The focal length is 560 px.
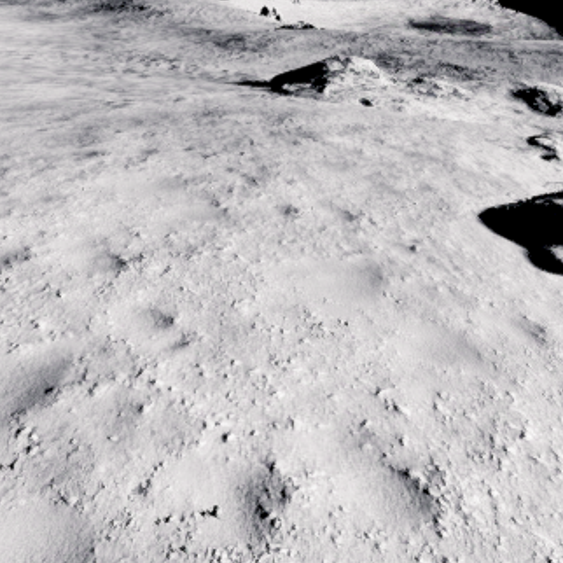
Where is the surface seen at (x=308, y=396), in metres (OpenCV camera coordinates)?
(0.24, 0.95, 4.76)

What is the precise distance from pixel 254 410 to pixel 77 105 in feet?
49.2

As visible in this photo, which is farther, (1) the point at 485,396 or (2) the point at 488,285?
(2) the point at 488,285

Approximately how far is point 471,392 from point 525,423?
20.5 inches

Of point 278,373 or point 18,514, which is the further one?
point 278,373

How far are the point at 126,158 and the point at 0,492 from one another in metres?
8.25

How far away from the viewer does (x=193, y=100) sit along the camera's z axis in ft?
70.0

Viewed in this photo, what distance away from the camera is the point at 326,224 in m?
8.65

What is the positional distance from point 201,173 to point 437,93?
27032 mm

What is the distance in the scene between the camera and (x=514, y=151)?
20.2 m

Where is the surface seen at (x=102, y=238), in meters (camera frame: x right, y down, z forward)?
(-2.21, -0.55, 7.04)

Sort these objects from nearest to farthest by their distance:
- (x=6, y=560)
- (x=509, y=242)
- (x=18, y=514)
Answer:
(x=6, y=560) → (x=18, y=514) → (x=509, y=242)

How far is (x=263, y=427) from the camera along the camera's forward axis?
171 inches

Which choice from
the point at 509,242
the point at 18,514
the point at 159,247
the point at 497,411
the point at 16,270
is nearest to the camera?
the point at 18,514

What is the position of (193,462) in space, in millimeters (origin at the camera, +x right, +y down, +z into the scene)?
(-597, 1226, 3951)

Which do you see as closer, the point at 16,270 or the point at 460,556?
the point at 460,556

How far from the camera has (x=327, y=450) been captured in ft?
13.8

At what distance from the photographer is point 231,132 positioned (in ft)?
48.7

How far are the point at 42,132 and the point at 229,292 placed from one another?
8.52 meters

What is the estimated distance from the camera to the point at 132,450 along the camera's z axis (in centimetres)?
398

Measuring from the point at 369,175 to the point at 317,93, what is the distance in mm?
17336

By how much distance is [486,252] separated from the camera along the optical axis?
28.4 feet

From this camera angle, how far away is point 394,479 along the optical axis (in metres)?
4.06
